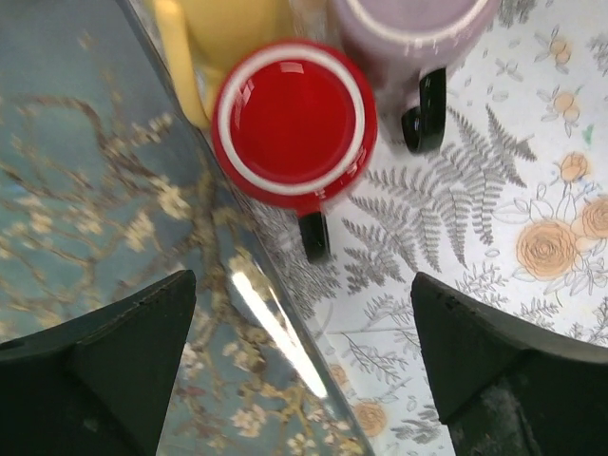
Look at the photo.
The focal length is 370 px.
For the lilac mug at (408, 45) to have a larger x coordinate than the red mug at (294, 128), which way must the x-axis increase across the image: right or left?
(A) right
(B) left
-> A
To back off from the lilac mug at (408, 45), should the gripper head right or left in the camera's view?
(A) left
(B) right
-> A
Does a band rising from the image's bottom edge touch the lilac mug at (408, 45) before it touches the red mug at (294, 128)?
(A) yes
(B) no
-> B
